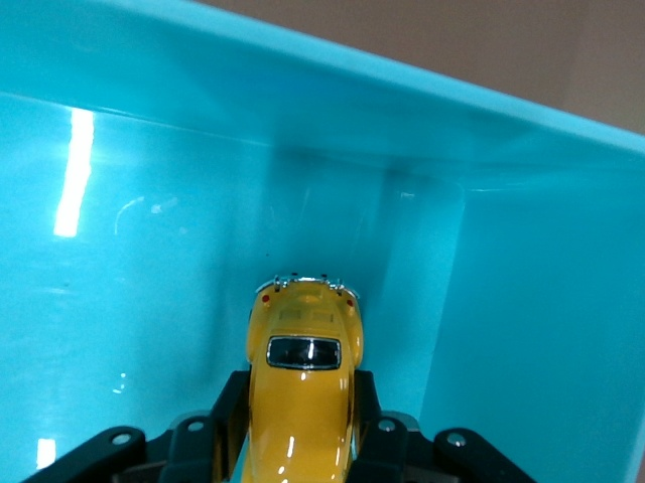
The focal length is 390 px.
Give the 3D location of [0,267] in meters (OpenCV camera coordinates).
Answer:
(-0.121, 0.008, 0.145)

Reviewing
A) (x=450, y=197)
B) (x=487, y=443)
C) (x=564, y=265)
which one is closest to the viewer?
(x=487, y=443)

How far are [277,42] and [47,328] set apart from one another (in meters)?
0.149

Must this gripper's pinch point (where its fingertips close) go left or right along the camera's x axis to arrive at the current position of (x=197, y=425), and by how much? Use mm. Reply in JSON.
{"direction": "left", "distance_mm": 28}

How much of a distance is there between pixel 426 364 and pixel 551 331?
0.252 ft

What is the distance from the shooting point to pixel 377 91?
0.263 ft

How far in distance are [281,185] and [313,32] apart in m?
0.065

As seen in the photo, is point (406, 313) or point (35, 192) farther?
point (406, 313)

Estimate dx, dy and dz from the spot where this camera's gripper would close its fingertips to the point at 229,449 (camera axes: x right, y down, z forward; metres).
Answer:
(-0.021, 0.004, -0.037)

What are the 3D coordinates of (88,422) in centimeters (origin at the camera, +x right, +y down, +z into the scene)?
(-10.1, 7.5, 16.4)

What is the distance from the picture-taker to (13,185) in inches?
5.56

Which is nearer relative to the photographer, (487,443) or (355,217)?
(487,443)

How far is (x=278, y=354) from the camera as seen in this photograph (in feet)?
0.460

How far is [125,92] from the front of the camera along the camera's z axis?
4.48 inches

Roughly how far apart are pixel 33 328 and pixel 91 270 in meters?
0.031

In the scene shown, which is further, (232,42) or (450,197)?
(450,197)

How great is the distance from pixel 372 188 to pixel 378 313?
61mm

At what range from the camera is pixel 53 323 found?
6.02 inches

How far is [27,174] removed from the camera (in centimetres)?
14.2

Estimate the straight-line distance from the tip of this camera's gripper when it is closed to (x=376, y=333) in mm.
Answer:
51

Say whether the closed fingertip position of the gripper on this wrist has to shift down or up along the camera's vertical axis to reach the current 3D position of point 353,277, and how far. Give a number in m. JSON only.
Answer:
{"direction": "up", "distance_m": 0.047}

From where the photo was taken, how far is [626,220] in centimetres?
12.1

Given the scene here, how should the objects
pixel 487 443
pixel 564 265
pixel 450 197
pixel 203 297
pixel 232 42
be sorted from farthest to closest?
pixel 450 197
pixel 203 297
pixel 564 265
pixel 487 443
pixel 232 42

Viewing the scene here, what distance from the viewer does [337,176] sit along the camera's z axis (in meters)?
0.175

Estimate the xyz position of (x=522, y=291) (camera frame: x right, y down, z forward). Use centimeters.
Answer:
(8.0, 1.9, 15.8)

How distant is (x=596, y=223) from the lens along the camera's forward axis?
0.131 meters

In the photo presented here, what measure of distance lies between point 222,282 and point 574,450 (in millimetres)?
145
